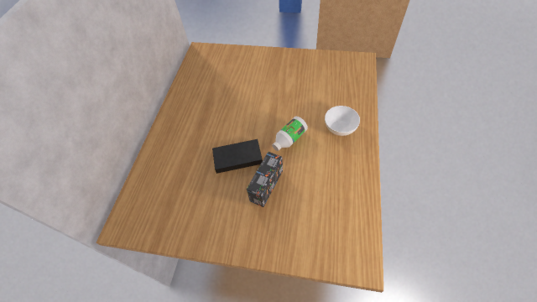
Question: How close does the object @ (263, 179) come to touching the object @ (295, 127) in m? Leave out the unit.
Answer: 0.052

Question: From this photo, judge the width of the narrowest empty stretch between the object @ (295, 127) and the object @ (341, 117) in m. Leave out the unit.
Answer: 0.064

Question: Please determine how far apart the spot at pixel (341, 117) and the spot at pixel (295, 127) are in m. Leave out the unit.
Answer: 0.195

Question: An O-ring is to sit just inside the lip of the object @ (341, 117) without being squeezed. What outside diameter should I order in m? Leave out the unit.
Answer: 0.118

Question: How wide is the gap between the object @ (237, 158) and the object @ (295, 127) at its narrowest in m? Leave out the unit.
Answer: 0.044

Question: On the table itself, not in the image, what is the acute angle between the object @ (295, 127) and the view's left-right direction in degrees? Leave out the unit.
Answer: 48

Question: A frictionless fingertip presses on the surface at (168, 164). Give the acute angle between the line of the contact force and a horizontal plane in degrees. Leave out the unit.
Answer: 90

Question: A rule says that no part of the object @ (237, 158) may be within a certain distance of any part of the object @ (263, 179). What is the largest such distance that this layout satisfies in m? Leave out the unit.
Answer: 0.025

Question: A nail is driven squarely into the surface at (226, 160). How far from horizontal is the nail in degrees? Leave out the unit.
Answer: 90

